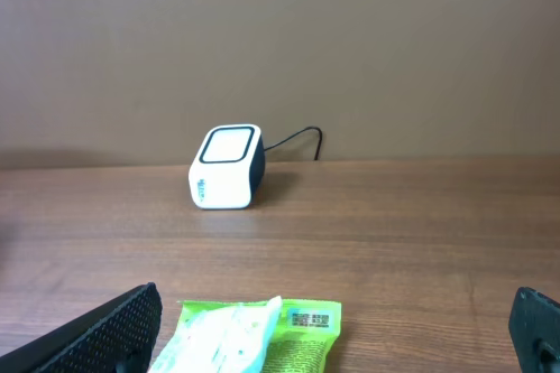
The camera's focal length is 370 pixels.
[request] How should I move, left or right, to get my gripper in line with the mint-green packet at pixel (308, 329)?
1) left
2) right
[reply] 1
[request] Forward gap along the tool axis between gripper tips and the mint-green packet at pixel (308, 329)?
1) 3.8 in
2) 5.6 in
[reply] 2
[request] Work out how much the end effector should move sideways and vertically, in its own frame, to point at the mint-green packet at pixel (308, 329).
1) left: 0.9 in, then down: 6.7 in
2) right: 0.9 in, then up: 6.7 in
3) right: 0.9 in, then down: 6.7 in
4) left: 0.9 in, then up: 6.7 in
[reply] 1
